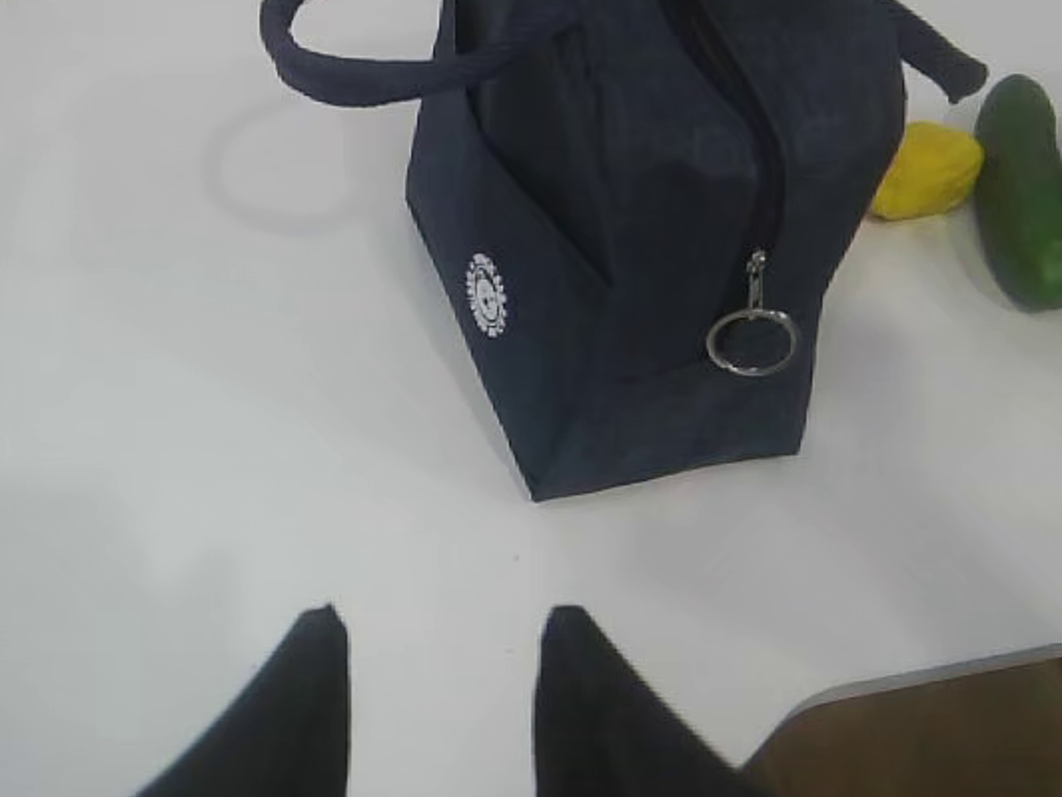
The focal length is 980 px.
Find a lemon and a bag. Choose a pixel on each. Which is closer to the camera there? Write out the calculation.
Lemon: at (927, 166), depth ≈ 49.7 cm
Bag: at (645, 214), depth ≈ 29.5 cm
Depths: 29.5 < 49.7
Closer to the camera: bag
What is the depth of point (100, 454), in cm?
42.8
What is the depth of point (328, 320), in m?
0.475
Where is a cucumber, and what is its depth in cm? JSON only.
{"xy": [1021, 162], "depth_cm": 50.0}
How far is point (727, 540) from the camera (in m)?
0.397
